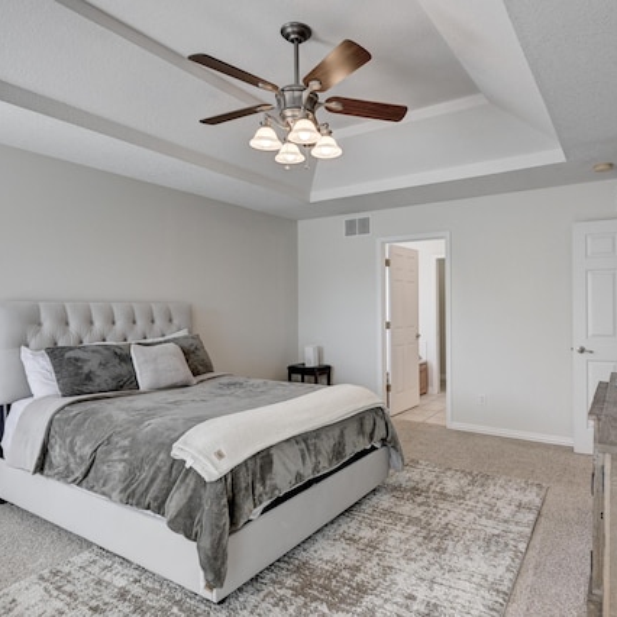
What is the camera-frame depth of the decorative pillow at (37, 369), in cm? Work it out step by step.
Opposite edges: (24, 345), (40, 397)
True size parallel to the image plane: about 37.1 cm
Size in pixels = sqrt((40 - 24)^2 + (397 - 345)^2) = 54 px
Focal length: about 450 px
Depth = focal length * true size / size in pixels = 450 * 37.1 / 54 = 309.2 cm
